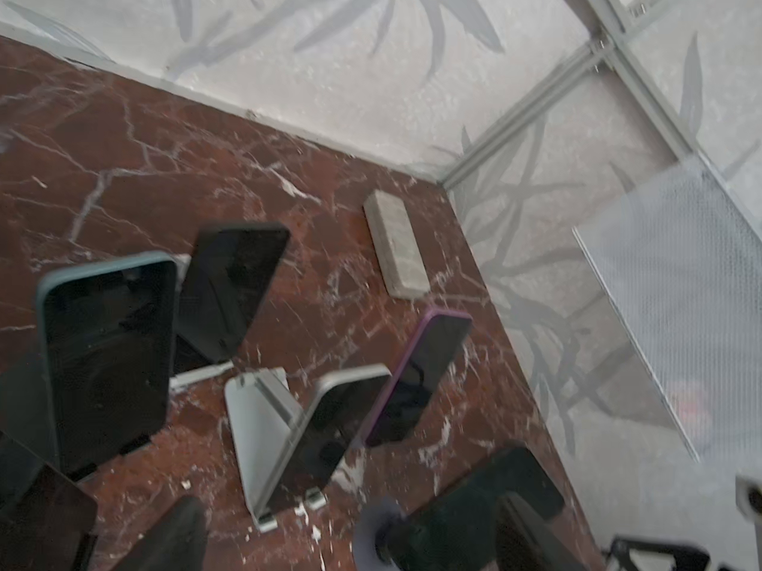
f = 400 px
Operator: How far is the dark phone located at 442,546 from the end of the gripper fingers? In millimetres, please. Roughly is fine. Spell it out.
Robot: three hundred one millimetres
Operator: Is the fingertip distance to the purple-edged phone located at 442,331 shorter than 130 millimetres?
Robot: no
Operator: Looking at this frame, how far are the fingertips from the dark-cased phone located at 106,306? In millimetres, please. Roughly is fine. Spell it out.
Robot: one hundred eighty millimetres
